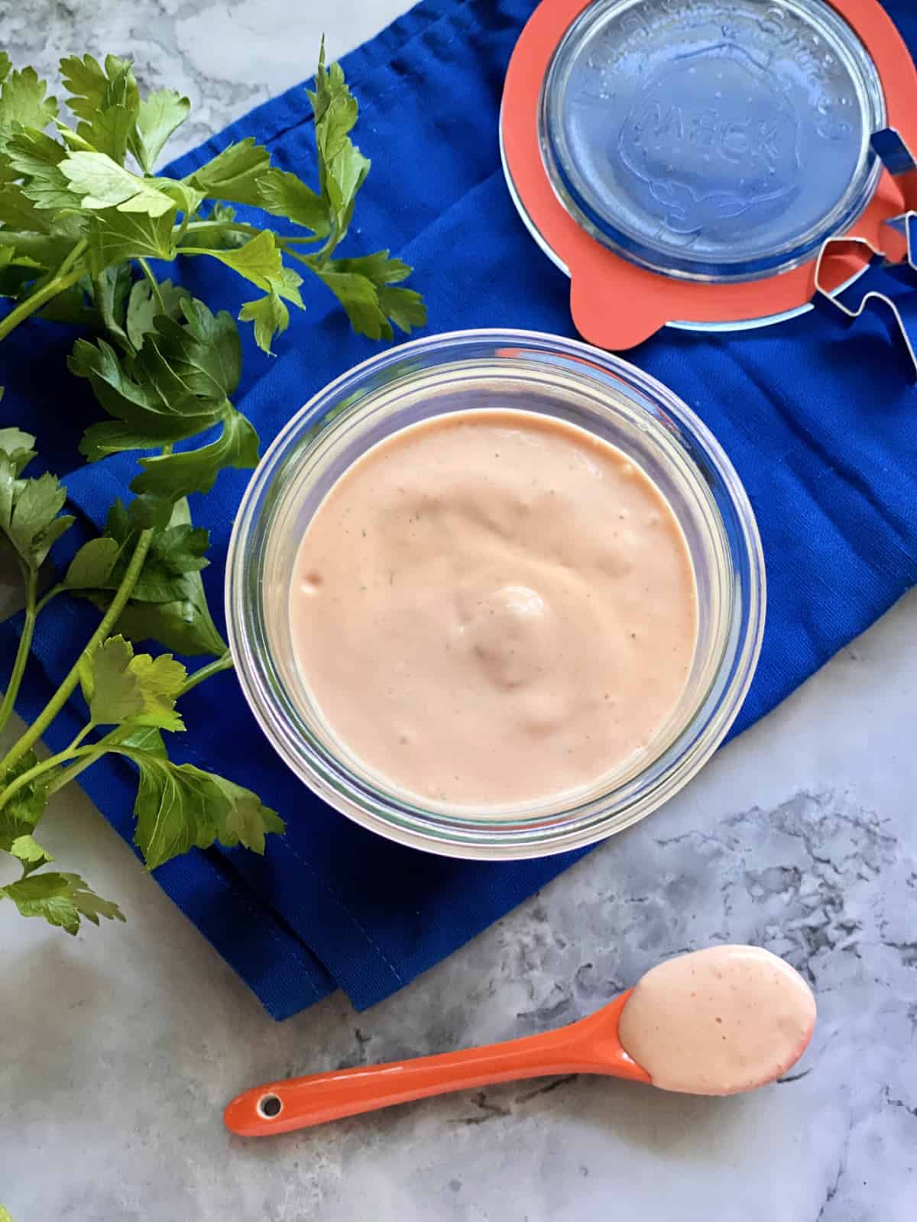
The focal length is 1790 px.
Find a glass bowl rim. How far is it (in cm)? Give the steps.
Location: (537, 834)
Edges: (266, 456), (717, 745)
Size in pixels = sqrt((717 - 266)^2 + (745 - 456)^2) = 536 px
True size ≈ 11.8 cm
Depth = focal length * true size / size in pixels = 1790 * 11.8 / 536 = 39.4 cm
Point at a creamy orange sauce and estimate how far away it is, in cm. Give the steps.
Location: (495, 609)
Edges: (290, 602), (694, 616)
Size in pixels = sqrt((694 - 290)^2 + (616 - 602)^2) = 404 px
True size ≈ 8.8 cm
Depth = focal length * true size / size in pixels = 1790 * 8.8 / 404 = 39.0 cm
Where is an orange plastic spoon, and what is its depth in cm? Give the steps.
Location: (433, 1077)
Edges: (224, 1117), (620, 1044)
Size in pixels = sqrt((620 - 224)^2 + (1117 - 1044)^2) = 403 px
True size ≈ 9.1 cm
Depth = focal length * true size / size in pixels = 1790 * 9.1 / 403 = 40.4 cm
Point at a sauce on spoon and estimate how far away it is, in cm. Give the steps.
Location: (719, 1019)
Edges: (621, 1036), (814, 1005)
Size in pixels = sqrt((814 - 621)^2 + (1036 - 1005)^2) = 195 px
True size ≈ 4.4 cm
Depth = focal length * true size / size in pixels = 1790 * 4.4 / 195 = 40.4 cm
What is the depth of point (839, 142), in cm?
42.5
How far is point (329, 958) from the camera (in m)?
0.405
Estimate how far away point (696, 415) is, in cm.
41.3
